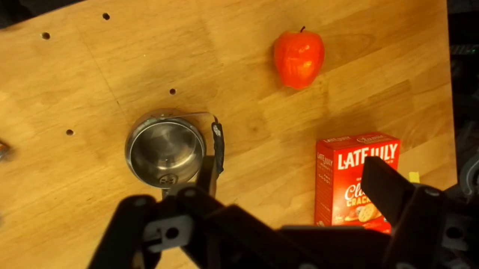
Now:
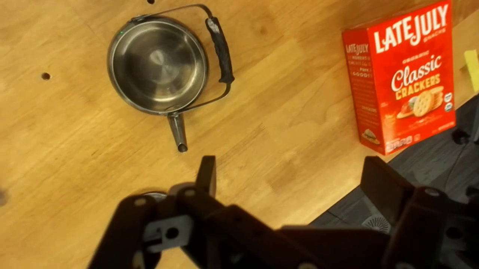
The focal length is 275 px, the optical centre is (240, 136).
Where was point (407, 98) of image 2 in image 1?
[355, 207]
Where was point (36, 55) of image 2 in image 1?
[67, 115]
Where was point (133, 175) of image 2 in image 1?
hidden
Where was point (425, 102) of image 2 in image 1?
[369, 211]
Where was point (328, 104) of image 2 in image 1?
[294, 193]
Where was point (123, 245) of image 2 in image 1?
on the gripper
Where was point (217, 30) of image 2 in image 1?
[219, 134]
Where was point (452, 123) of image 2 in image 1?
[388, 231]
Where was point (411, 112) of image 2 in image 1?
[357, 217]
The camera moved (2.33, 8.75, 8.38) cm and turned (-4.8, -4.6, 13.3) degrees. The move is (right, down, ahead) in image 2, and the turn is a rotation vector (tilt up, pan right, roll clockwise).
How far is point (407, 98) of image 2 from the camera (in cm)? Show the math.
Same point in image 1: (355, 207)
Lens distortion: small
Corrected for the turn = (355, 207) rotated by (4.8, 4.6, -13.3) degrees = (391, 154)
Parallax in y = 154 − 98 = 56 px
Pixels from centre = 154 − 136 = 18 px
Depth = (focal length × move down − pixels from centre × move ahead) ÷ parallax = (275 × 8.75 − 18 × 8.38) ÷ 56 = (2406.25 − 150.84) ÷ 56 = 2255.41 ÷ 56 = 40.3 cm
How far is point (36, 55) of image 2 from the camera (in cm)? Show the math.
Same point in image 1: (67, 115)
Lens distortion: small
Corrected for the turn = (67, 115) rotated by (4.8, 4.6, -13.3) degrees = (93, 130)
Parallax in y = 130 − 55 = 75 px
Pixels from centre = 130 − 136 = -6 px
Depth = (focal length × move down − pixels from centre × move ahead) ÷ parallax = (275 × 8.75 − (-6) × 8.38) ÷ 75 = (2406.25 − (-50.28)) ÷ 75 = 2456.53 ÷ 75 = 32.8 cm
